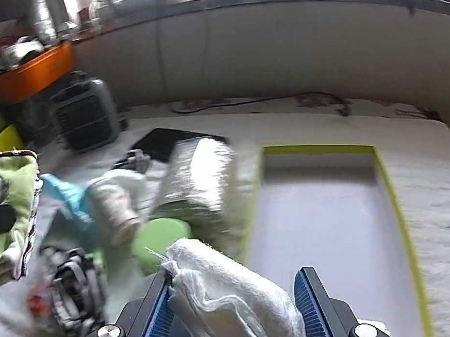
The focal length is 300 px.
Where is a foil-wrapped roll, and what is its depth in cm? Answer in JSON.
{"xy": [196, 188], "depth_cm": 28.6}
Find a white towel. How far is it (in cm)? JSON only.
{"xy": [244, 322], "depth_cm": 9.7}
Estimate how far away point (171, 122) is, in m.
0.555
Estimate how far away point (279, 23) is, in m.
0.495
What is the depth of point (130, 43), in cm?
58.8
